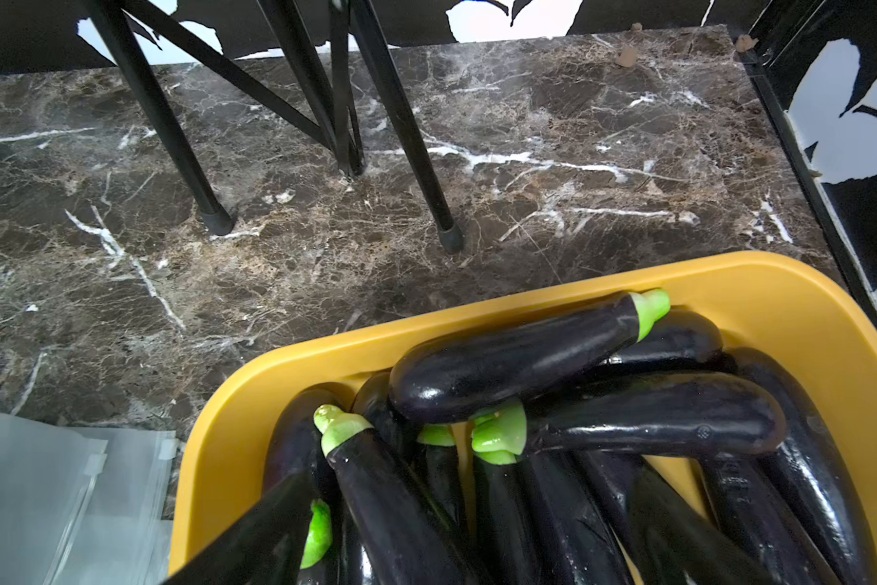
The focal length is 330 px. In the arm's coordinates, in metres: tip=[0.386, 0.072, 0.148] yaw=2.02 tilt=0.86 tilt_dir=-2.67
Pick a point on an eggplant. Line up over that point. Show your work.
Eggplant: pixel (456, 376)
Going straight down, the gripper lands at: (469, 467)
Gap right in the image ~ -0.006 m
Gap up in the image ~ 0.043 m
Image right, in the arm's axes = (cos(yaw), sin(yaw)) = (cos(2.02), sin(2.02)) = (-0.434, 0.901)
Image up, in the arm's axes = (-sin(yaw), cos(yaw)) = (-0.901, -0.434)
Move = gap right * image right + gap up * image up = -0.006 * (-0.434, 0.901) + 0.043 * (-0.901, -0.434) = (-0.036, -0.024) m
New position = tip + move = (0.386, 0.072) + (-0.036, -0.024) = (0.350, 0.048) m
Distance to move = sqrt((-0.036)**2 + (-0.024)**2) = 0.043 m
Lined up before the move (within 0.02 m)? 0.043 >= 0.02, so no
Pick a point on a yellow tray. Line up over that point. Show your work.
Yellow tray: pixel (777, 309)
Going straight down, the gripper lands at: (469, 467)
Gap right in the image ~ 0.188 m
Gap up in the image ~ 0.085 m
Image right, in the arm's axes = (cos(yaw), sin(yaw)) = (cos(2.02), sin(2.02)) = (-0.434, 0.901)
Image up, in the arm's axes = (-sin(yaw), cos(yaw)) = (-0.901, -0.434)
Move = gap right * image right + gap up * image up = 0.188 * (-0.434, 0.901) + 0.085 * (-0.901, -0.434) = (-0.158, 0.132) m
New position = tip + move = (0.386, 0.072) + (-0.158, 0.132) = (0.228, 0.204) m
Distance to move = sqrt((-0.158)**2 + 0.132**2) = 0.206 m
Lined up before the move (within 0.02 m)? 0.206 >= 0.02, so no
